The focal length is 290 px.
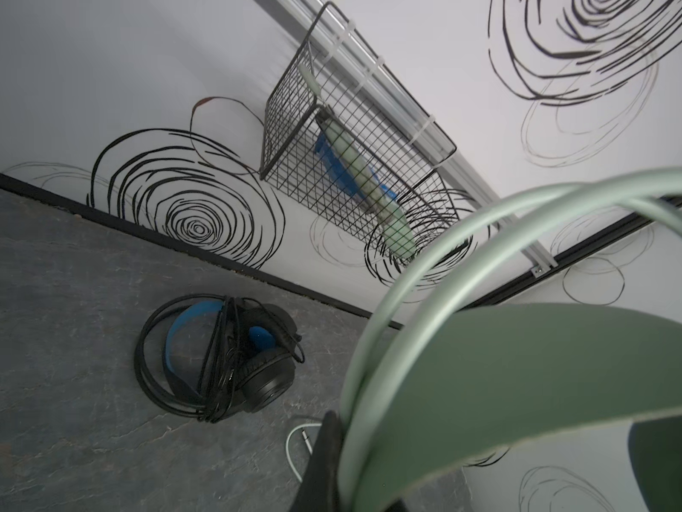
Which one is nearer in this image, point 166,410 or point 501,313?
point 501,313

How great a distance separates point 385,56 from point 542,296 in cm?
71.2

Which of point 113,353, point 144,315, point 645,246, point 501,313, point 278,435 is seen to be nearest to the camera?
point 501,313

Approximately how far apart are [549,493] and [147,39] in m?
1.04

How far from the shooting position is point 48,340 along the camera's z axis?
1.147 ft

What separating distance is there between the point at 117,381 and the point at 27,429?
0.08 metres

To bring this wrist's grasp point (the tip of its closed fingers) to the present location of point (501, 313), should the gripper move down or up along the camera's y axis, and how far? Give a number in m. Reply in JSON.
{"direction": "up", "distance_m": 0.036}

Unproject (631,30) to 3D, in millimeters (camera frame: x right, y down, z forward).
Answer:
(391, -283, 376)

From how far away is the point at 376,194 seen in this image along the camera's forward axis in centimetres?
30.4

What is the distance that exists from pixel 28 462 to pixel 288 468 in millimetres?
304

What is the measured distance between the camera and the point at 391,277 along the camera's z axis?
0.74 metres

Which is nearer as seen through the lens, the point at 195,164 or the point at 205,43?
the point at 205,43

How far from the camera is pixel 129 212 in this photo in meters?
0.51

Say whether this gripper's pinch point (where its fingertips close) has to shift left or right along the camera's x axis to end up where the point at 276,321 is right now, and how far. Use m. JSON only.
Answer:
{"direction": "left", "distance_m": 0.105}

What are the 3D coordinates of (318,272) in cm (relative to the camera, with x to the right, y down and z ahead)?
(-5.4, 3.8, 69.1)

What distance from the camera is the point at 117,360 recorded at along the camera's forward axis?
15.04 inches

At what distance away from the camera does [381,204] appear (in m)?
0.32

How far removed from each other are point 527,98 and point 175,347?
644 millimetres

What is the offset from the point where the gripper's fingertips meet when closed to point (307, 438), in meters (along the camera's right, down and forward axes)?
(-0.059, 0.245, 0.401)

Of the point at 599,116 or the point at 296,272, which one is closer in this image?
the point at 599,116

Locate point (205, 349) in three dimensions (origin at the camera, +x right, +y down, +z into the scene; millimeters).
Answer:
(-218, 141, 464)

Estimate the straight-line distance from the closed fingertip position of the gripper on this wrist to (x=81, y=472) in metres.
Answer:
0.39

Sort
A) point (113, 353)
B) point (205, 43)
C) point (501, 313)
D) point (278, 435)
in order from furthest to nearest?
point (278, 435) > point (113, 353) > point (205, 43) > point (501, 313)

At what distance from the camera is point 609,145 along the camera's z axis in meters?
0.51

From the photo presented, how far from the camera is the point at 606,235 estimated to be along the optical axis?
0.68 metres

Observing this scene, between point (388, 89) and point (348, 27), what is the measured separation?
0.08m

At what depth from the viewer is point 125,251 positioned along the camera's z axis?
1.516 feet
